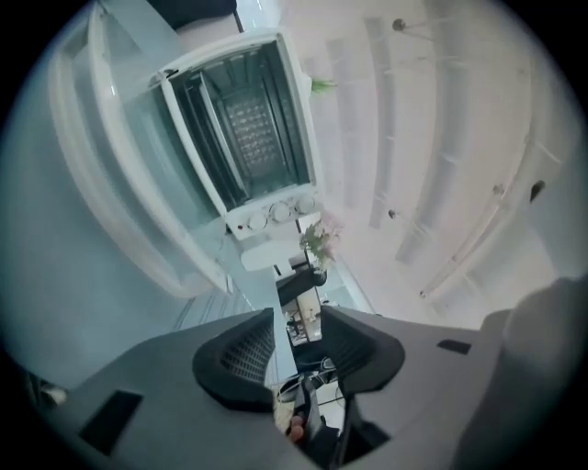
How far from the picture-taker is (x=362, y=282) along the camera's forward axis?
3157 mm

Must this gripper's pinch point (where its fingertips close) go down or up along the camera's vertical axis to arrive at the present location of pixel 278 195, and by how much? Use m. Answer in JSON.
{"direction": "up", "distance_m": 0.152}

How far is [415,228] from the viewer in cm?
245.6

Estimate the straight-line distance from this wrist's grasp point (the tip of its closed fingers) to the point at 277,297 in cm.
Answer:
61.8

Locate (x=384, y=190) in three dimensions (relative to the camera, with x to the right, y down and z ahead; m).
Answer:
(2.224, -1.196, 3.039)

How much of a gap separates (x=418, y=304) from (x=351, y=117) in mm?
4794

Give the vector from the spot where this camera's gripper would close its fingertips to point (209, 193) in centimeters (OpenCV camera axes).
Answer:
(-19.0, -14.9, 15.1)

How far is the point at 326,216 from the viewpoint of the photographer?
0.330 m

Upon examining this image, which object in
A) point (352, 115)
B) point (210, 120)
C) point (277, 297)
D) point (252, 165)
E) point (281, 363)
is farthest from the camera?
point (352, 115)

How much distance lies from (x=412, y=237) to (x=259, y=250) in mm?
3561

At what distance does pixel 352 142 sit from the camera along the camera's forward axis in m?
3.180

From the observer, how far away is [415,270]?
2726 millimetres

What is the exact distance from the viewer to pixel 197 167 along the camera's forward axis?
229 millimetres

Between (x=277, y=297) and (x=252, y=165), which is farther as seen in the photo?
(x=277, y=297)

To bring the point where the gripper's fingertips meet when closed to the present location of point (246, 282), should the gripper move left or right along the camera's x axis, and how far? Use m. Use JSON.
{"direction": "left", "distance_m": 0.148}

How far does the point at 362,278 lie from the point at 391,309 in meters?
1.013

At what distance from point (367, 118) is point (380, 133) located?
489 millimetres

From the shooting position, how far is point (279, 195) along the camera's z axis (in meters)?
0.310

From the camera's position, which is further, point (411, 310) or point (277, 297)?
point (411, 310)

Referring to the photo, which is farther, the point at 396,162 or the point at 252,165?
the point at 396,162

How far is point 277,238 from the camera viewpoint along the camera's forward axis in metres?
0.390

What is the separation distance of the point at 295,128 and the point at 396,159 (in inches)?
131.28

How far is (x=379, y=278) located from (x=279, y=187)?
3657mm

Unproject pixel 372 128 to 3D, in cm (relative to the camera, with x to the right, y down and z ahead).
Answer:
(175.0, -249.2, 244.4)

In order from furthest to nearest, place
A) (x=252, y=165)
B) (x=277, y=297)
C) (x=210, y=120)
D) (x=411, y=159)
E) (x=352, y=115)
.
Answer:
1. (x=352, y=115)
2. (x=411, y=159)
3. (x=277, y=297)
4. (x=252, y=165)
5. (x=210, y=120)

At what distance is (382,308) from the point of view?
261.0 centimetres

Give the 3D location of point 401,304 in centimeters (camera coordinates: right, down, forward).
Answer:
(238.8, 150.5, 253.2)
